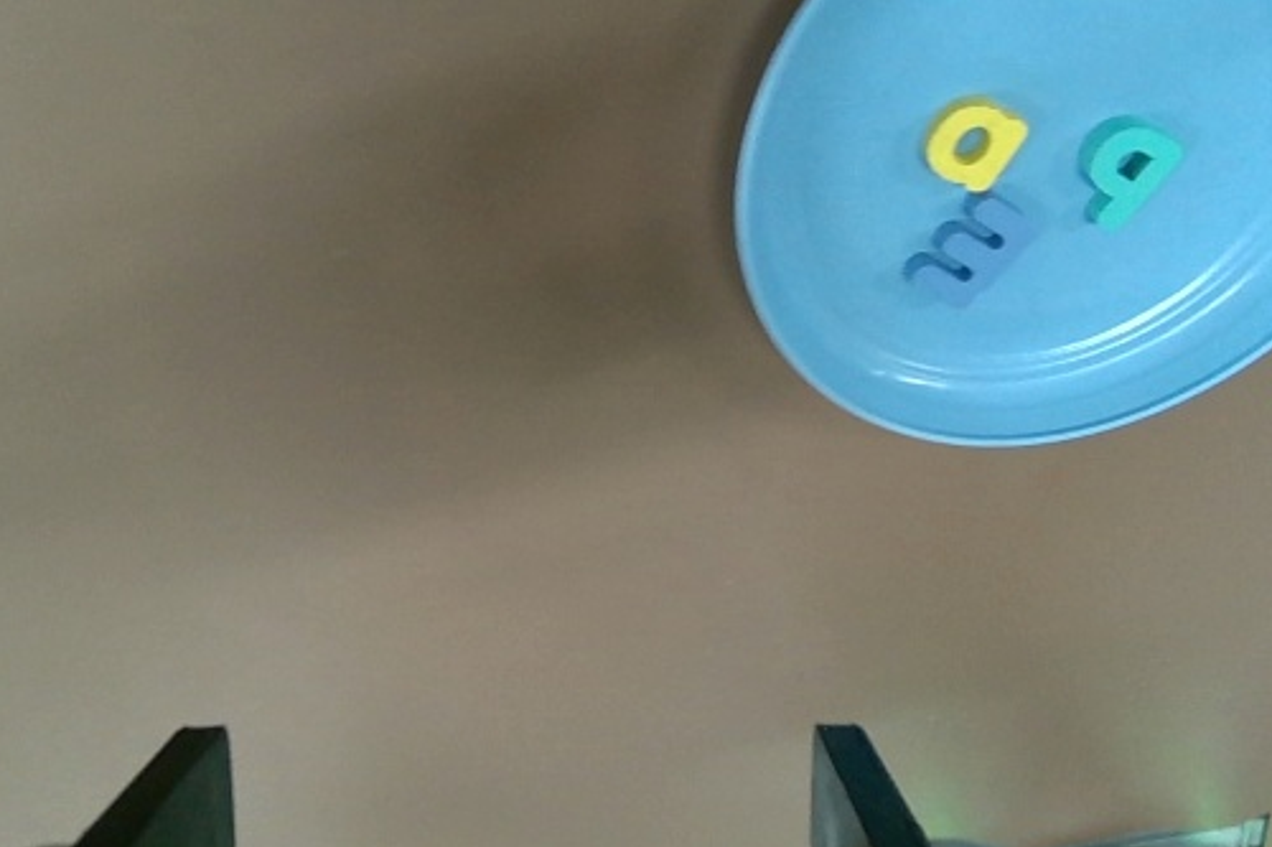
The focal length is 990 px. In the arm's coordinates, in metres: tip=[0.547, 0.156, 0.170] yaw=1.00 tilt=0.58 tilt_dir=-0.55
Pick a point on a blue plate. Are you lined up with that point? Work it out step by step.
Blue plate: at (1191, 364)
Where the gripper would land: (537, 218)
Offset right in the image ≈ 0.212 m
Offset up in the image ≈ -0.051 m
Image right, in the arm's axes = (cos(yaw), sin(yaw)) = (cos(1.00), sin(1.00)) = (0.540, 0.841)
Image up, in the arm's axes = (-sin(yaw), cos(yaw)) = (-0.841, 0.540)
Move = offset right × image right + offset up × image up = 0.212 × (0.540, 0.841) + (-0.051) × (-0.841, 0.540) = (0.157, 0.151) m
Target = tip + move = (0.547, 0.156) + (0.157, 0.151) = (0.704, 0.307) m
Length of the move = √(0.157² + 0.151²) = 0.218 m
Lined up (within 0.02 m)? 0.218 ≥ 0.02, so no
